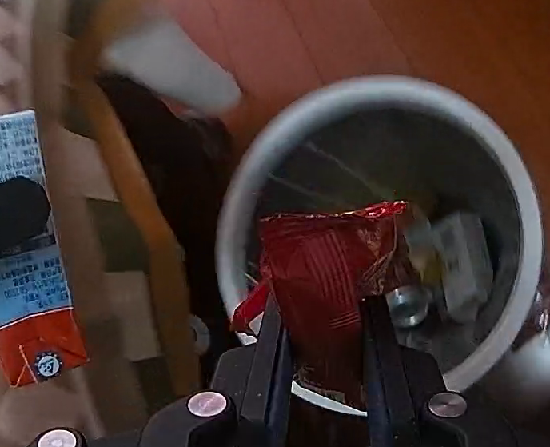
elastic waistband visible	NO
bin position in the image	(x=522, y=192)
